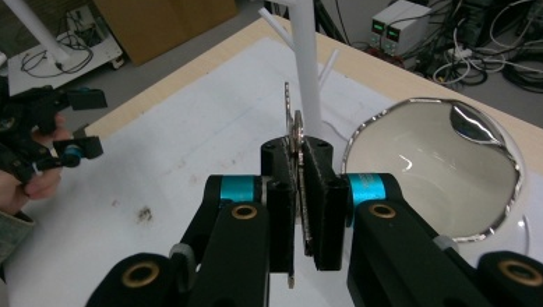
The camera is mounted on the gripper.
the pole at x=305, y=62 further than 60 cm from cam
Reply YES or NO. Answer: NO
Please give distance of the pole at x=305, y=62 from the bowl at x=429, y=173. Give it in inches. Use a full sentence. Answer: Going straight from the pole at x=305, y=62 to the bowl at x=429, y=173 covers 6.4 in.
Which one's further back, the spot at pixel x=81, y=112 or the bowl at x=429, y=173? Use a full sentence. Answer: Between the spot at pixel x=81, y=112 and the bowl at x=429, y=173, the object deeper in the scene is the spot at pixel x=81, y=112.
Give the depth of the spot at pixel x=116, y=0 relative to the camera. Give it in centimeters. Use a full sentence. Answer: The spot at pixel x=116, y=0 is at a depth of 158.7 cm.
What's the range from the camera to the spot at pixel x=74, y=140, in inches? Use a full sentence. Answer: The camera is separated from the spot at pixel x=74, y=140 by 11.4 in.
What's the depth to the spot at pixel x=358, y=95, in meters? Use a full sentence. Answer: From where the picture was taken, the spot at pixel x=358, y=95 is about 0.423 m away.
